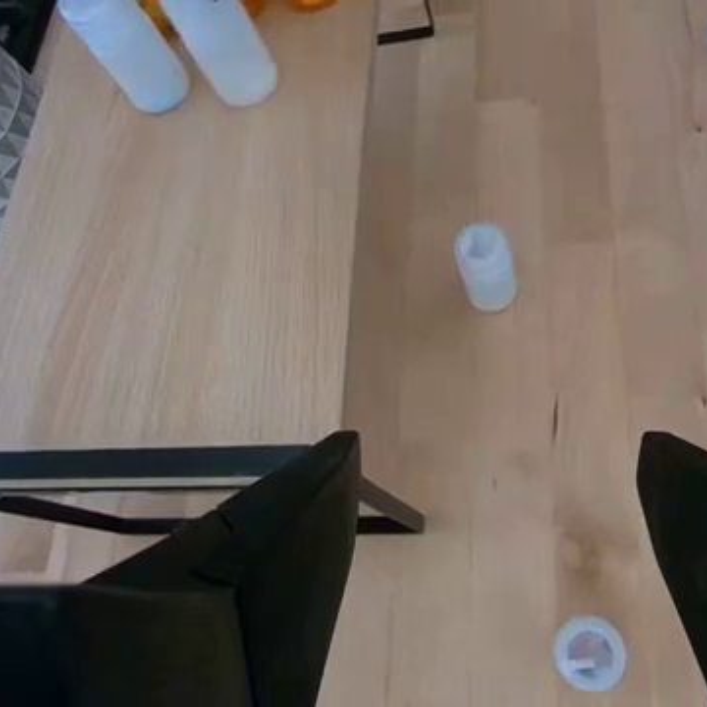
Is the horizontal gap from the white cap at pixel <588, 647> to the right edge bigger than half the image width?

No.

Taking x to grow rightward, would the offset dx = x_object - x_centre for the small bottle at pixel <130, 28> be positive or negative?

Negative.

If a card slides sideways across the lens and the small bottle at pixel <130, 28> is still visible after the white cap at pixel <588, 647> is hidden, which side did the card come from, left or right?

Right.

Viewed upside down, would the white cap at pixel <588, 647> look lower in the photo than the small bottle at pixel <130, 28>?

No.

